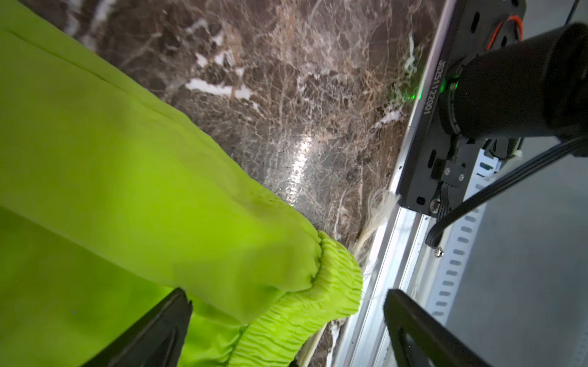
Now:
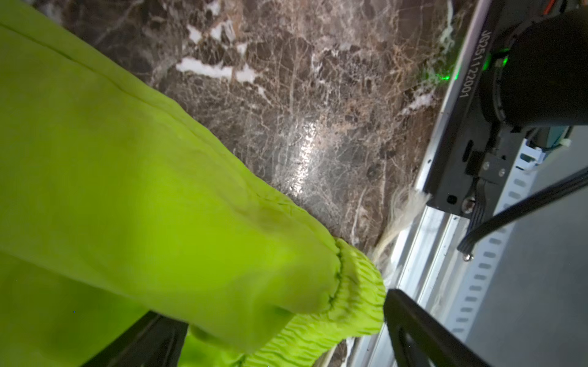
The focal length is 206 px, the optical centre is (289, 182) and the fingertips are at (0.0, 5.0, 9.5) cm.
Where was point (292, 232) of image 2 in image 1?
[280, 221]
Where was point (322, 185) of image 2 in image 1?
[307, 186]
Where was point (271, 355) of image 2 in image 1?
[262, 338]
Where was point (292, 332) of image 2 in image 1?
[281, 316]
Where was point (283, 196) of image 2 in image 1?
[273, 195]
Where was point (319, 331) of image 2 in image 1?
[305, 314]
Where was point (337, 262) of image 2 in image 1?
[319, 249]
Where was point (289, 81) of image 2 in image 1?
[279, 99]
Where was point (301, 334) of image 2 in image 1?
[288, 317]
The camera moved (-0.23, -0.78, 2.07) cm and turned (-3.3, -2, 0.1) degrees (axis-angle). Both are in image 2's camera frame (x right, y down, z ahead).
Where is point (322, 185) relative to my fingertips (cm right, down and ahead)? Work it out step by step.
Match in image 1: (307, 186)
Lens distortion: small
Without the rotation = (307, 186) rotated by (3.3, 2, -0.1) degrees = (314, 174)
Shift in y = 174 − 185 = -11 px
Pixels from centre = 174 − 182 = -8 px
Depth = (focal length × move down − pixels from centre × move ahead) / shift = (206 × (-0.78) − (-8) × 2.07) / (-11) = (-160.68 − (-16.56)) / (-11) = -144.12 / (-11) = 13.1 cm
Right of the camera = (x − centre x) × depth / focal length = (322 − 289) × 13.1 / 206 = 2.1 cm
Down from the camera = (y − centre y) × depth / focal length = (185 − 182) × 13.1 / 206 = 0.2 cm
From the fingertips = (right, down, depth) − fingertips = (2.1, 0.2, 13.1) − (0.0, 5.0, 9.5) = (2.1, -4.8, 3.6) cm
Would the fingertips close on that exact spot? no
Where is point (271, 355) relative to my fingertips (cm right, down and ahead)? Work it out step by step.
Match in image 1: (262, 338)
Lens distortion: small
Without the rotation = (262, 338) rotated by (3.3, 2, -0.1) degrees = (270, 320)
Shift in y = 320 − 355 = -35 px
Pixels from centre = 320 − 182 = 138 px
Depth = (focal length × move down − pixels from centre × move ahead) / shift = (206 × (-0.78) − 138 × 2.07) / (-35) = (-160.68 − 285.66) / (-35) = -446.34 / (-35) = 12.8 cm
Right of the camera ≈ -1.1 cm
Down from the camera ≈ 10.1 cm
From the fingertips = (right, down, depth) − fingertips = (-1.1, 10.1, 12.8) − (0.0, 5.0, 9.5) = (-1.1, 5.1, 3.3) cm
Would the fingertips close on that exact spot? no
